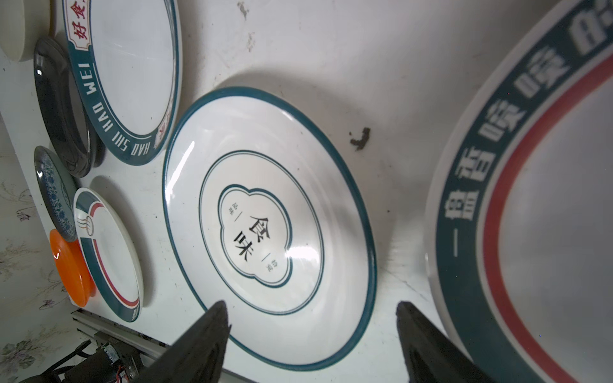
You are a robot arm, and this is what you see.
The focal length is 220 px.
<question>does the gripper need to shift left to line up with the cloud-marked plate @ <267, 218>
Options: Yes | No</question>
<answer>Yes</answer>
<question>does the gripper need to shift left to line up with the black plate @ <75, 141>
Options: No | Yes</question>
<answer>Yes</answer>
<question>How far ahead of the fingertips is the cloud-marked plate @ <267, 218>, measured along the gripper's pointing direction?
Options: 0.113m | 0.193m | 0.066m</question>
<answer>0.066m</answer>
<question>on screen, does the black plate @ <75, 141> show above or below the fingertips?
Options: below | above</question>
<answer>above</answer>
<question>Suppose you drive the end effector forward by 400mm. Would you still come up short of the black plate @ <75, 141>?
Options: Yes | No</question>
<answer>No</answer>
